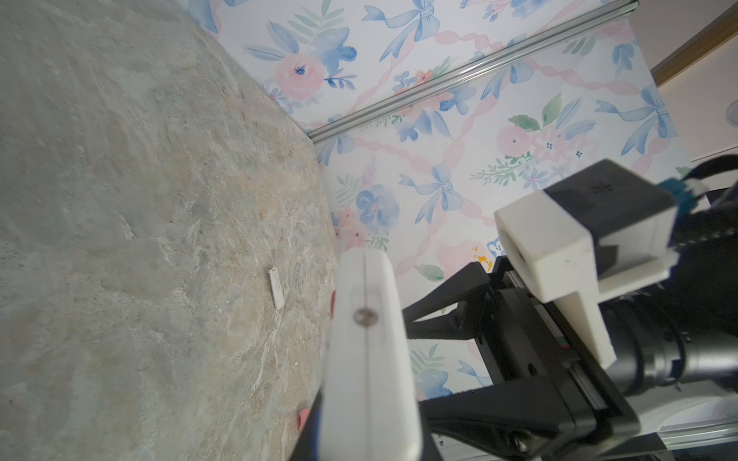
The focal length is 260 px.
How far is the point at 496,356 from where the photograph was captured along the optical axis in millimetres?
174

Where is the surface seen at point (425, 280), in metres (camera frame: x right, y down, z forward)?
(0.191, 0.126, 0.790)

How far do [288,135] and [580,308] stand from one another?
0.659 meters

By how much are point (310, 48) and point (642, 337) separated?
65.8cm

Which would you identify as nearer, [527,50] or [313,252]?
[313,252]

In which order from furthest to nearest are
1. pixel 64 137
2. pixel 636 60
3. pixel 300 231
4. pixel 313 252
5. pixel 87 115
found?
pixel 636 60
pixel 313 252
pixel 300 231
pixel 87 115
pixel 64 137

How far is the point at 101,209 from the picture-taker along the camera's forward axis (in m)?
0.213

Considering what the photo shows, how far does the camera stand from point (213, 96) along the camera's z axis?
398 mm

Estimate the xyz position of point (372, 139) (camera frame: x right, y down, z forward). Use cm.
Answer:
(3.1, -29.7, 84.9)

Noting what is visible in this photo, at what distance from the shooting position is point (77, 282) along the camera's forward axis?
186 millimetres

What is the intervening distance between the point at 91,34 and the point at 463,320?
1.347ft

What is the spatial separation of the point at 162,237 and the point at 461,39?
2.537ft

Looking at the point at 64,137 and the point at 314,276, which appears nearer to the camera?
the point at 64,137

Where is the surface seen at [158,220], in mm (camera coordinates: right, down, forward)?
(-205, -15, 258)

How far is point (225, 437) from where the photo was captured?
0.873 ft

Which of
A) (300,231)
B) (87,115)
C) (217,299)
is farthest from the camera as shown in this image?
(300,231)

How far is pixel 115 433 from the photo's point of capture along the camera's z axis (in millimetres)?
184

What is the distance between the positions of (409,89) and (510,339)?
0.800m

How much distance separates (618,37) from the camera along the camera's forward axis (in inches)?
27.57

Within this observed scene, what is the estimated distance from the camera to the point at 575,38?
72.6 centimetres

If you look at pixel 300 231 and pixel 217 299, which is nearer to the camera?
pixel 217 299

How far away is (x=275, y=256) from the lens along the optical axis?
0.445 meters

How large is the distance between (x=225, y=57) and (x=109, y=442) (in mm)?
526
